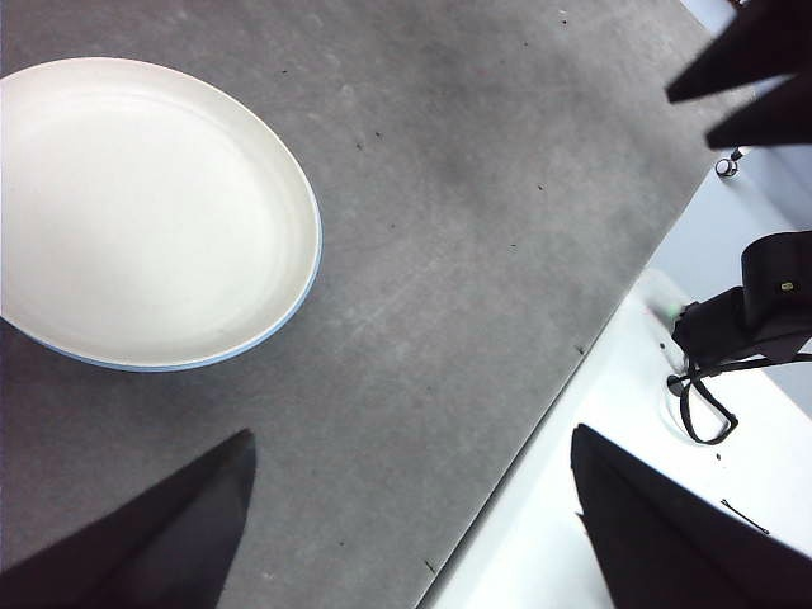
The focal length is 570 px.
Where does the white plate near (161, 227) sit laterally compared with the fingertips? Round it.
left by 15 cm
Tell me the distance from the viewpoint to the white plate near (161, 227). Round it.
~34 cm
